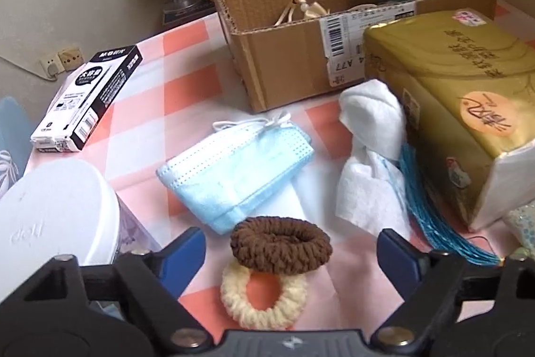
**If the cardboard box located at (72, 117) marks the destination, how far should the brown scrunchie located at (276, 245) travel left/right, up/down and forward/back as the camera sees it?**
20.2 centimetres to the left, 7.3 centimetres up, 13.6 centimetres forward

**Considering the location of the gold tissue pack located at (499, 124), what displacement along the camera's left/right, up/down and forward/back would the cardboard box located at (72, 117) need to reach it?**
30.3 centimetres to the right, 1.9 centimetres down, 14.7 centimetres back

**Relative to the camera, is the white-lidded jar located at (63, 209) closer or farther than the cardboard box located at (72, 117)?**
closer

**Which vertical direction in the image is the white-lidded jar located at (63, 209) from the cardboard box located at (72, 117)? Answer up or down.**
down

**Horizontally speaking, does the white-lidded jar located at (63, 209) need to move left or right to be in the middle of the image?**
right

